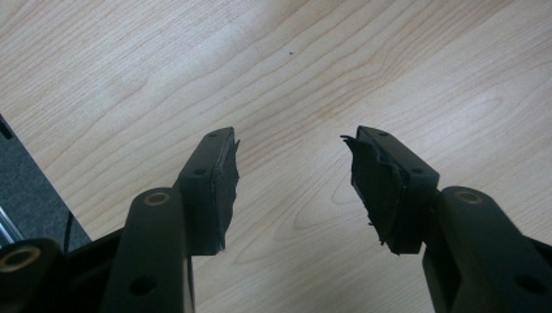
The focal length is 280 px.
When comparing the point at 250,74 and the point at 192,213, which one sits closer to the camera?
the point at 192,213

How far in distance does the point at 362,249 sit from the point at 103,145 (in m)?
0.19

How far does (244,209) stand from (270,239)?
27mm

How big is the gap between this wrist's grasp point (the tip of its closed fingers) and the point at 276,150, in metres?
0.08

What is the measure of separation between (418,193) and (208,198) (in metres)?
0.06

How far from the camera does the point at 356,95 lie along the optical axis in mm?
185

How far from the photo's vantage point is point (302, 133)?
0.611ft

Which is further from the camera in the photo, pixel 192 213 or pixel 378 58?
pixel 378 58

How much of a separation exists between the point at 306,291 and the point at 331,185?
2.95 inches

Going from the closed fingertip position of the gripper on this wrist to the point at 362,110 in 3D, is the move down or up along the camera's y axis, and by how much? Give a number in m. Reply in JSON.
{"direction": "up", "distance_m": 0.026}

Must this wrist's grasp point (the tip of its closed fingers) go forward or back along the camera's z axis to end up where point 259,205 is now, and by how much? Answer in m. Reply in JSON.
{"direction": "forward", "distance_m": 0.081}

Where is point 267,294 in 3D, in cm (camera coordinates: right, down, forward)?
(-0.6, 9.4, 19.3)

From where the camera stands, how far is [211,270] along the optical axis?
19.1 cm

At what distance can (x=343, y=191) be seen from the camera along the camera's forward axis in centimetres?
19.0

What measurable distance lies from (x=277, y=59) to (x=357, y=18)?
0.06 metres

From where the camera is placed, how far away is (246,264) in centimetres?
19.1

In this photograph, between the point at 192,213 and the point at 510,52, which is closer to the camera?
the point at 192,213

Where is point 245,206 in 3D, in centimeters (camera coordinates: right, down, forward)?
(-2.1, 3.3, 18.9)

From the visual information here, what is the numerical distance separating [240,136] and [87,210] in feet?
0.37

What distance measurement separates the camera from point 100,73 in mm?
180

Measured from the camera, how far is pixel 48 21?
0.579 feet

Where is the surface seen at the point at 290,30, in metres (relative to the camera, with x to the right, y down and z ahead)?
(0.009, -0.081, 0.181)

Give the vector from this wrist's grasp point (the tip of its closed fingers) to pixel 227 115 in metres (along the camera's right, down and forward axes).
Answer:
(-0.037, -0.022, 0.077)

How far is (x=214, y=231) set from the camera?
0.08 metres

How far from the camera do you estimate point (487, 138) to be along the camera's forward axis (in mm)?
189
